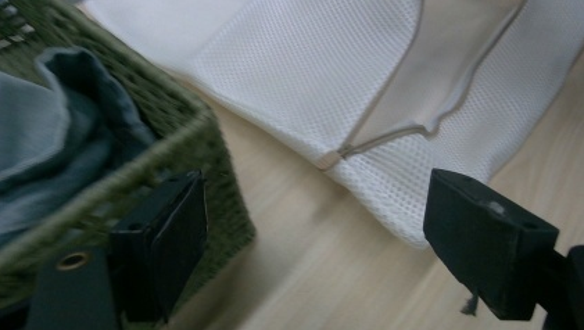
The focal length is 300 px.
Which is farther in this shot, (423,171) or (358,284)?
(423,171)

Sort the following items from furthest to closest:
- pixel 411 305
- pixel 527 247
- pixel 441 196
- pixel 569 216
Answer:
pixel 569 216 → pixel 411 305 → pixel 441 196 → pixel 527 247

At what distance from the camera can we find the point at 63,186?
0.677 feet

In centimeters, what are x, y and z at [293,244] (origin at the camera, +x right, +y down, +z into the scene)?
(0.1, 5.5, 20.7)

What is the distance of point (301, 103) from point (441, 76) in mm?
147

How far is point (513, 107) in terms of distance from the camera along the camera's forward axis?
279 millimetres

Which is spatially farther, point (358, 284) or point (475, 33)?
point (475, 33)

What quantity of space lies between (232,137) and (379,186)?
0.420 ft

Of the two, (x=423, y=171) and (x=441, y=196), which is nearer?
(x=441, y=196)

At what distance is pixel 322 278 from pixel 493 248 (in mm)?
139

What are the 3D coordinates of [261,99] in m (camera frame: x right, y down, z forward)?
(-0.026, -0.057, 0.259)

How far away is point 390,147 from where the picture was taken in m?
0.235

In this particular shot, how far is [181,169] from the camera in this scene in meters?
0.115

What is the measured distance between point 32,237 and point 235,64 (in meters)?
0.219

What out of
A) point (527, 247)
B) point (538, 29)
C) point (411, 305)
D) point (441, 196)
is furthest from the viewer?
point (538, 29)

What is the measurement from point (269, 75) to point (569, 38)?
0.323 m

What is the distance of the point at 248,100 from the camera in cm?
26.0

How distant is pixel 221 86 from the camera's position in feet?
0.887

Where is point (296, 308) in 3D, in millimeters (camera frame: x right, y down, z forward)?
(3, 88, 184)

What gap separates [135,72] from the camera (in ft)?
0.486

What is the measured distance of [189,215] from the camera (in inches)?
3.30

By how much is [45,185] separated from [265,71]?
0.609 feet

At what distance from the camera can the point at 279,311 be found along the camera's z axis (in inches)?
7.24
